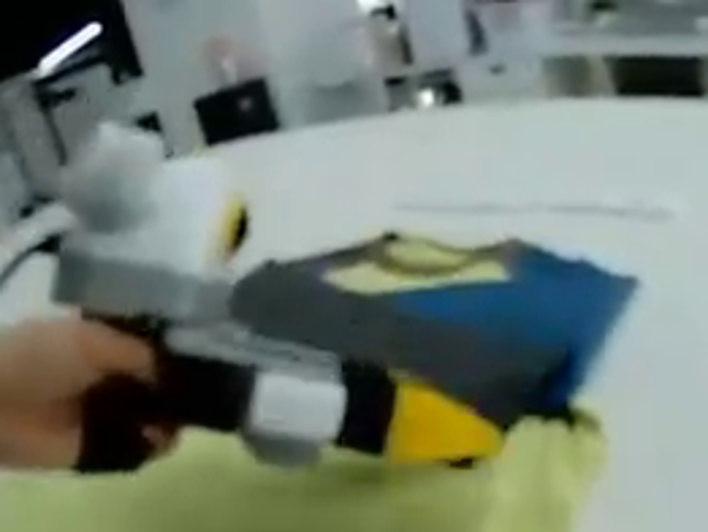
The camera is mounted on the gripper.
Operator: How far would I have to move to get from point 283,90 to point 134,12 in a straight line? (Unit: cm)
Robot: 122.5 centimeters
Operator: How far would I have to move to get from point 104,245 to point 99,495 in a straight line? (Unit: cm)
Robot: 18.1 centimeters
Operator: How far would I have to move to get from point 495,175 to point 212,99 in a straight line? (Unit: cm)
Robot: 249.3 centimeters
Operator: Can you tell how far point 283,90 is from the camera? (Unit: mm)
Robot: 3001 millimeters
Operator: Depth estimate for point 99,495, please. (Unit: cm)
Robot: 29.6 centimeters
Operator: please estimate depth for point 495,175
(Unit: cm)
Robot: 64.9 centimeters
